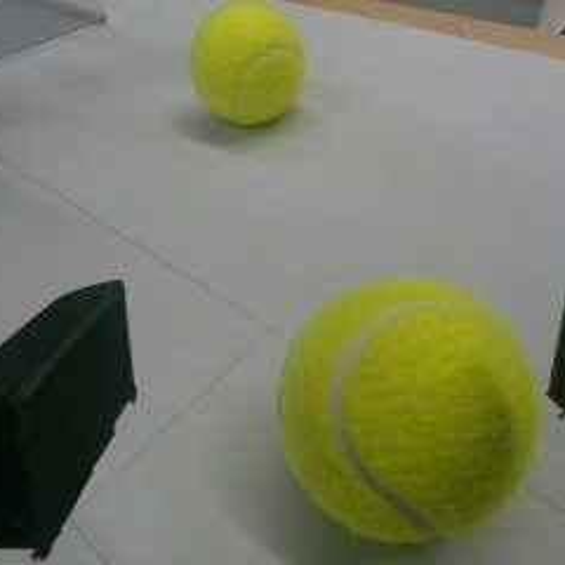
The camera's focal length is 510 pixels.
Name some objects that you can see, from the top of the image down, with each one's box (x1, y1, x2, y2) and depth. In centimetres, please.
yellow tennis ball: [191, 0, 304, 125], 26.8 cm
yellow tennis ball: [278, 278, 539, 544], 10.8 cm

